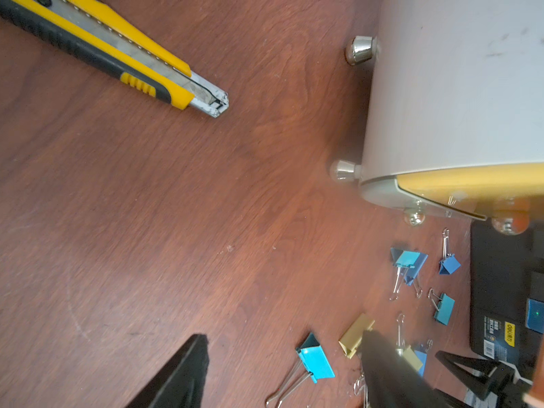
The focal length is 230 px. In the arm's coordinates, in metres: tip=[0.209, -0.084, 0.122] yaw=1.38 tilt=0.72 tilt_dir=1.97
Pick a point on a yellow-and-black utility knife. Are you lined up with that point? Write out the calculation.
Yellow-and-black utility knife: at (79, 26)
Spot straight below the gripper: (205, 264)
Offset right in the picture ≈ -0.066 m
Offset up in the picture ≈ 0.140 m
Picture right, in the arm's axes = (cos(yaw), sin(yaw)) = (cos(1.38), sin(1.38)) = (0.190, 0.982)
Picture up, in the arm's axes = (-sin(yaw), cos(yaw)) = (-0.982, 0.190)
Move = offset right × picture right + offset up × picture up = -0.066 × (0.190, 0.982) + 0.140 × (-0.982, 0.190) = (-0.150, -0.038) m
New position = tip + move = (0.209, -0.084) + (-0.150, -0.038) = (0.059, -0.122) m
Distance to move = √((-0.150)² + (-0.038)²) = 0.155 m
Lined up (within 0.02 m)? 0.155 ≥ 0.02, so no
